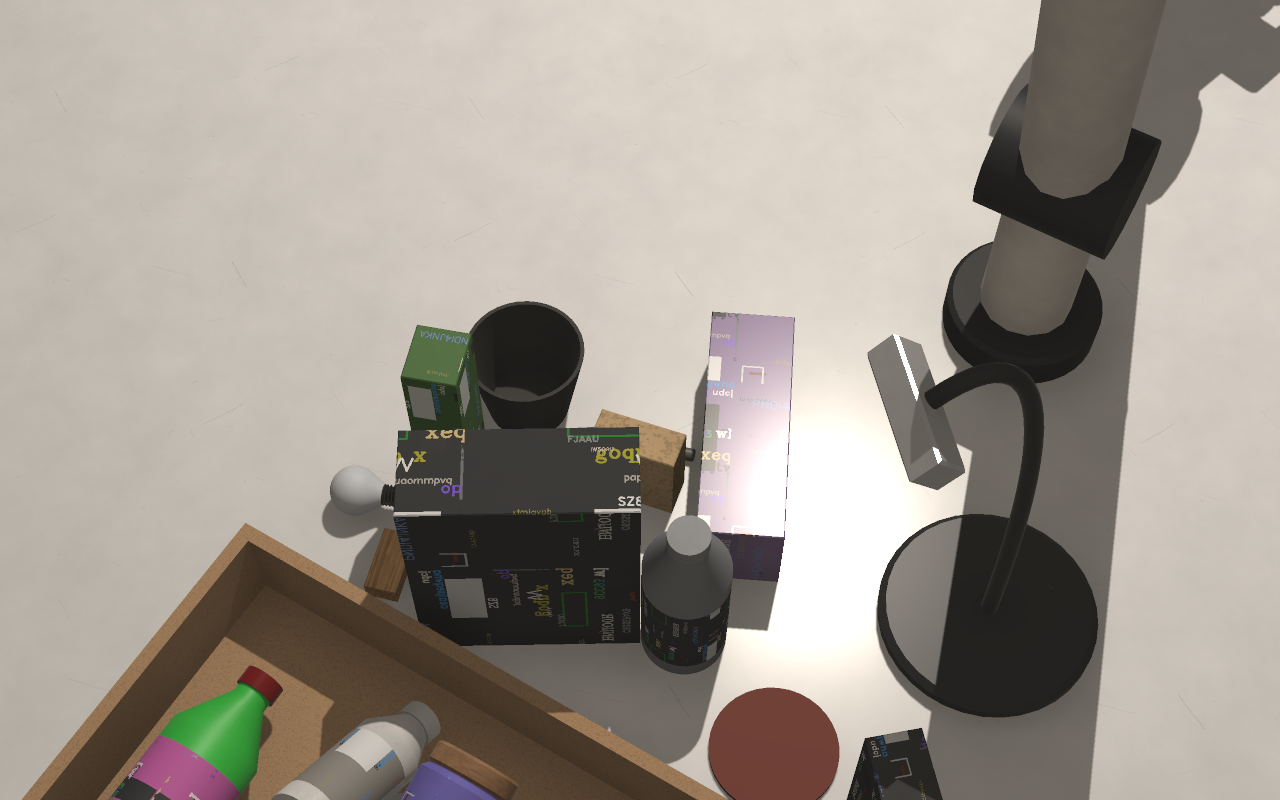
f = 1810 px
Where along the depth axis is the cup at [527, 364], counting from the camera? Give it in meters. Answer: 1.45 metres
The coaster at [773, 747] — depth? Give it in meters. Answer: 1.29 metres
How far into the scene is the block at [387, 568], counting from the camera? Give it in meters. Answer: 1.35 metres
